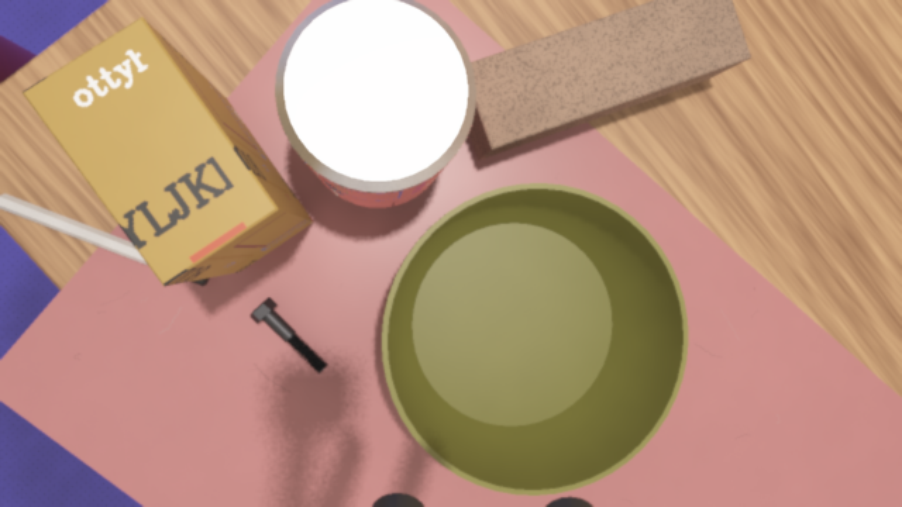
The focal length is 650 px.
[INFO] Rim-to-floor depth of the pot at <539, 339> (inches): 2.2 inches
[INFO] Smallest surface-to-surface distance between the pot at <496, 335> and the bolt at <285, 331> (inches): 1.5 inches
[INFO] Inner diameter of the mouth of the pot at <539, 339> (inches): 5.4 inches
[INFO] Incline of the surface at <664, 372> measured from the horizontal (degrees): 85 degrees
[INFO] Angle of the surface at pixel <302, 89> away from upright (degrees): 90 degrees
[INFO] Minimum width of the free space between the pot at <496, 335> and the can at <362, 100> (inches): 0.6 inches
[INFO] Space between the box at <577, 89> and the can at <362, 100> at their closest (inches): 0.4 inches
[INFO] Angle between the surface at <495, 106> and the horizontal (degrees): 0 degrees
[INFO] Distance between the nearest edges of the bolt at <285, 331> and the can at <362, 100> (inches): 2.5 inches
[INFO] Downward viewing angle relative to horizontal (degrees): 84 degrees
